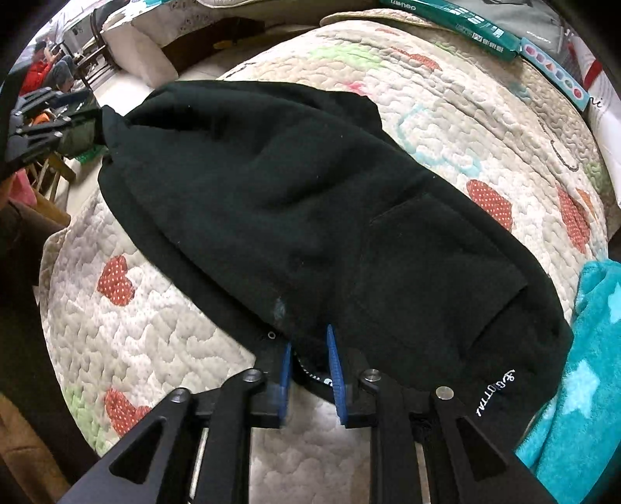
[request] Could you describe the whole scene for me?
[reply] A black garment with some white lettering is spread out on a pale quilt decorated with red hearts. A gripper with blue tips reaches in from the bottom, and another dark gripper is at the left. A teal cloth with pale stars lies at the right, and a green box sits near the top.
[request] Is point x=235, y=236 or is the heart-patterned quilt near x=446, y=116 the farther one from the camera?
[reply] The heart-patterned quilt near x=446, y=116
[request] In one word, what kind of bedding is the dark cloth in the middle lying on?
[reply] Quilt
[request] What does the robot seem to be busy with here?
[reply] It seems to be handling or folding a black garment.
